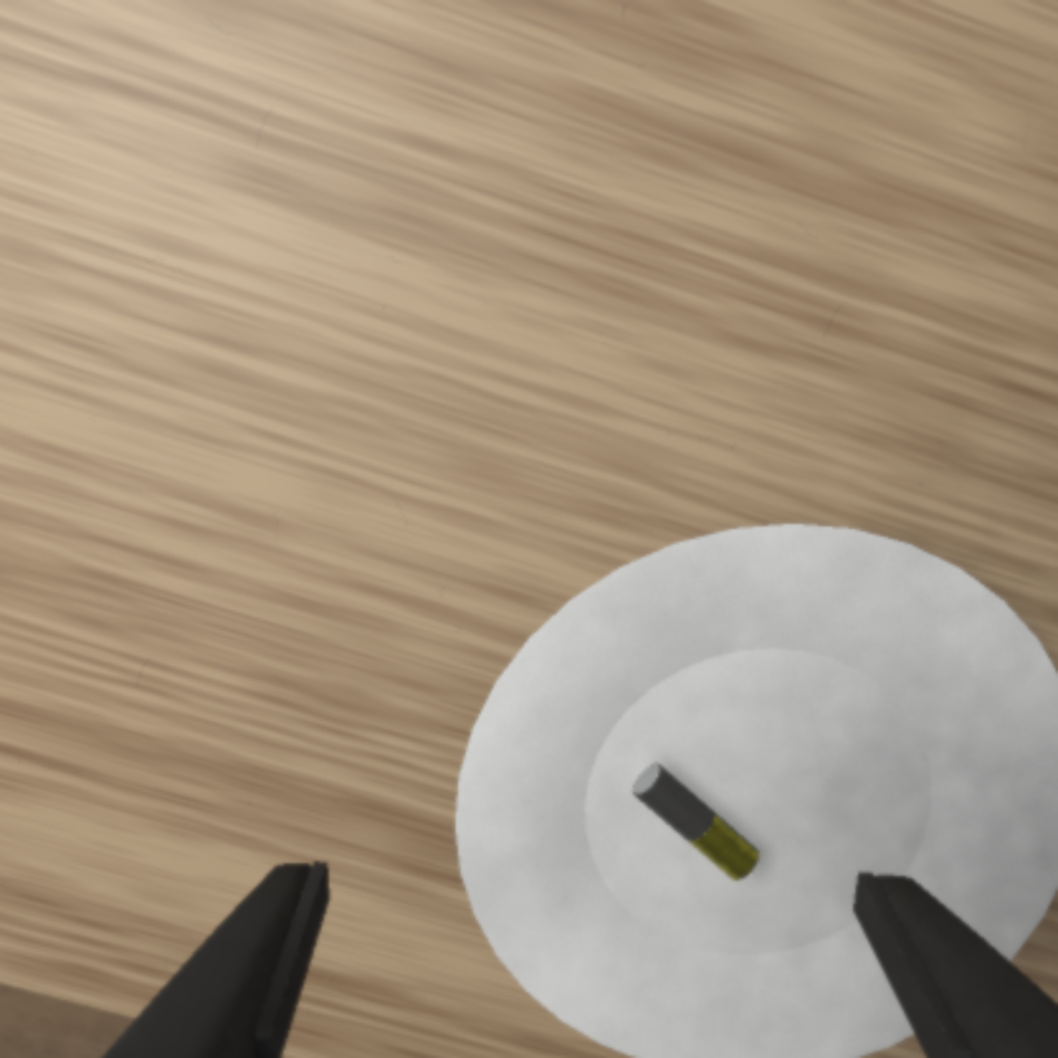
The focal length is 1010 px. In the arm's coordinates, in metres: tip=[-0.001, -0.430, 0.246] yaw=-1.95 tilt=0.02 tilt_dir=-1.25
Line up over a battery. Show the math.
Battery: pixel (697, 821)
Where the gripper would land: (541, 532)
Offset right in the image ≈ 0.055 m
Offset up in the image ≈ -0.098 m
Image right, in the arm's axes = (cos(yaw), sin(yaw)) = (cos(-1.95), sin(-1.95)) = (-0.370, -0.929)
Image up, in the arm's axes = (-sin(yaw), cos(yaw)) = (0.929, -0.370)
Move = offset right × image right + offset up × image up = 0.055 × (-0.370, -0.929) + (-0.098) × (0.929, -0.370) = (-0.111, -0.015) m
Goal = tip + move = (-0.001, -0.430) + (-0.111, -0.015) = (-0.112, -0.445) m
Length of the move = √((-0.111)² + (-0.015)²) = 0.112 m
Already lined up (within 0.02 m)? 0.112 ≥ 0.02, so no
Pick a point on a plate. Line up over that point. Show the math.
Plate: pixel (801, 753)
Where the gripper would land: (541, 532)
Offset right in the image ≈ 0.093 m
Offset up in the image ≈ -0.078 m
Image right, in the arm's axes = (cos(yaw), sin(yaw)) = (cos(-1.95), sin(-1.95)) = (-0.370, -0.929)
Image up, in the arm's axes = (-sin(yaw), cos(yaw)) = (0.929, -0.370)
Move = offset right × image right + offset up × image up = 0.093 × (-0.370, -0.929) + (-0.078) × (0.929, -0.370) = (-0.107, -0.058) m
Goal = tip + move = (-0.001, -0.430) + (-0.107, -0.058) = (-0.108, -0.488) m
Length of the move = √((-0.107)² + (-0.058)²) = 0.122 m
Already lined up (within 0.02 m)? 0.122 ≥ 0.02, so no
